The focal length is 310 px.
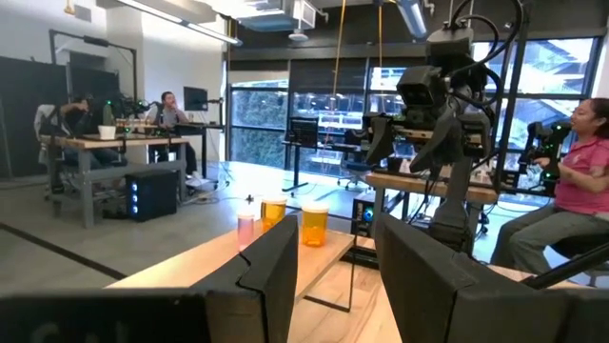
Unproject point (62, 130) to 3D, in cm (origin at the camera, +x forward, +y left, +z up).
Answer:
(310.2, 249.7, 45.1)

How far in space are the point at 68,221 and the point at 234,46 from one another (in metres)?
3.610

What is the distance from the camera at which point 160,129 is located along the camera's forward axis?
3.630m

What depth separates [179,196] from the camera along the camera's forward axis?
3.715m

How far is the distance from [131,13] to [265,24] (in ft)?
5.800

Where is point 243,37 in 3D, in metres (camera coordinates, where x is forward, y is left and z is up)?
(5.133, 1.080, 2.286)

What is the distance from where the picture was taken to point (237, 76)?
5.280m

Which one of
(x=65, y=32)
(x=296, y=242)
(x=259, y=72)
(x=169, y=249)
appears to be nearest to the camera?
(x=296, y=242)

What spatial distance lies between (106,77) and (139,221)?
188.4 centimetres

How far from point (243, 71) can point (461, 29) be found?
5194mm

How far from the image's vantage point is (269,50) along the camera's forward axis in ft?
16.408

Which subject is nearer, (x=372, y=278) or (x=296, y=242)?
(x=296, y=242)

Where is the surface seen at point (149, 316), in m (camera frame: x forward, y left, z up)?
(0.036, 0.019, -0.017)

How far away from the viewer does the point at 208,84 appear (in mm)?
4917

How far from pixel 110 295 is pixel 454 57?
486 millimetres

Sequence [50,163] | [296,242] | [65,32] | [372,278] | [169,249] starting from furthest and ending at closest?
1. [65,32]
2. [50,163]
3. [169,249]
4. [372,278]
5. [296,242]

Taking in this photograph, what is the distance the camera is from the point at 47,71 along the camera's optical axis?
3.694 meters

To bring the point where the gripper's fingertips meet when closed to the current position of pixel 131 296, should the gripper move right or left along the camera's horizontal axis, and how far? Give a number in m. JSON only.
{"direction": "left", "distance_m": 0.030}

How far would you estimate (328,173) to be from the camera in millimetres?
4794

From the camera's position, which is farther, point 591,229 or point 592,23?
point 592,23

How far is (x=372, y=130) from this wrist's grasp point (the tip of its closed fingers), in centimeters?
39.0

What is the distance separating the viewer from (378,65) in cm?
444.6

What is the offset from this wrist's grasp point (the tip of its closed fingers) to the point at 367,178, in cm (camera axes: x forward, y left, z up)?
(193.2, -38.7, -0.9)

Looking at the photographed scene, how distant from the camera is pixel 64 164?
3139 millimetres

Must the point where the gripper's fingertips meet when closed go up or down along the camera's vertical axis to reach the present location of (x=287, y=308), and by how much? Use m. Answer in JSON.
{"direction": "down", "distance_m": 0.018}

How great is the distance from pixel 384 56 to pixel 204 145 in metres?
2.860
